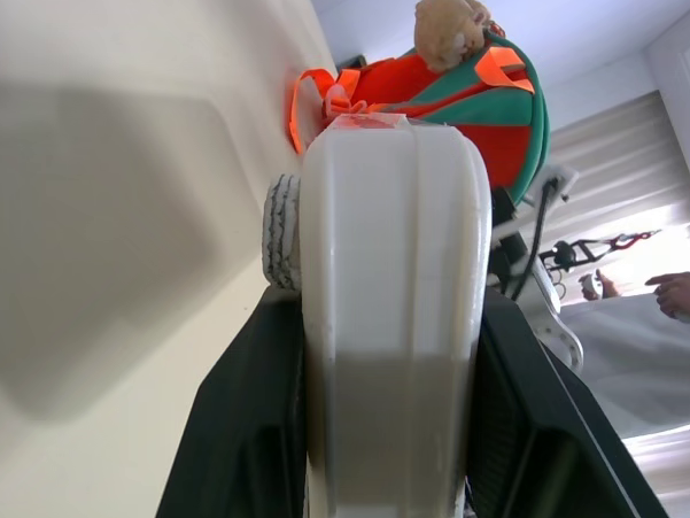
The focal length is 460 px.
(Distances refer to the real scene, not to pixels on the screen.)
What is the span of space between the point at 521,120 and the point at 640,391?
0.75 metres

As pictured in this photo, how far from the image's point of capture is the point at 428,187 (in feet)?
0.21

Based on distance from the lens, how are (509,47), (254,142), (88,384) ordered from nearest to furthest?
(88,384) < (254,142) < (509,47)

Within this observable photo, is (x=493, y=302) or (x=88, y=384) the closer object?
(x=493, y=302)

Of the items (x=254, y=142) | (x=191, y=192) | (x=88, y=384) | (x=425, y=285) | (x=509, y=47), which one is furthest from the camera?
(x=509, y=47)

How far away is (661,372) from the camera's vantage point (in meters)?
0.92

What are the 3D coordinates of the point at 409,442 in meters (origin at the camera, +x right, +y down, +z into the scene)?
(0.010, 0.027, 0.067)

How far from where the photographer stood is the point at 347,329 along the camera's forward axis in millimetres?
63

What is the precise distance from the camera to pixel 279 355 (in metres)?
0.06

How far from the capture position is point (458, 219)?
6.2cm

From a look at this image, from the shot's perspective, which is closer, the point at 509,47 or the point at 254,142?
the point at 254,142

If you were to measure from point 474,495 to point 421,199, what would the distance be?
0.04 meters

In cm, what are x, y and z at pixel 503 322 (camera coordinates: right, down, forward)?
(2.4, 1.0, 6.9)

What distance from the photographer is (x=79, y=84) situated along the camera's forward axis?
17.0cm

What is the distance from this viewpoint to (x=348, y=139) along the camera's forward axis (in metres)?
0.07

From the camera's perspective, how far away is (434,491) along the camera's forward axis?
0.07 metres

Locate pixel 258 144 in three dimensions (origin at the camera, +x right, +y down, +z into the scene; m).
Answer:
(-0.059, -0.079, 0.309)

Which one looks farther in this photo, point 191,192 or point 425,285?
point 191,192

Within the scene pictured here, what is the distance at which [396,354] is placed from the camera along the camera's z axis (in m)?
0.06

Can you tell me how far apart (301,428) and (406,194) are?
0.04 m

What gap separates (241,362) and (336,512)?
0.101 ft

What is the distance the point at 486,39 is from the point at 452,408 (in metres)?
0.53
